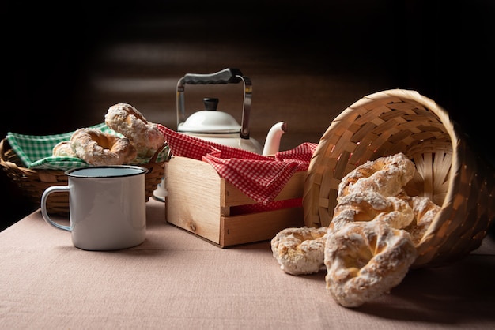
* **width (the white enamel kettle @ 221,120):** 22.0 centimeters
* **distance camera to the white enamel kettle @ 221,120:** 109.8 centimeters
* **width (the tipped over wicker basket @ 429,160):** 24.2 centimeters
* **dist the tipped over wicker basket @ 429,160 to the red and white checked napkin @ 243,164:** 25.1 centimeters
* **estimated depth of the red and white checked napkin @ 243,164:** 90.8 centimeters
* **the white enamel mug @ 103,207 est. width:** 10.4 centimeters
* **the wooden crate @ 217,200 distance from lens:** 92.0 centimeters
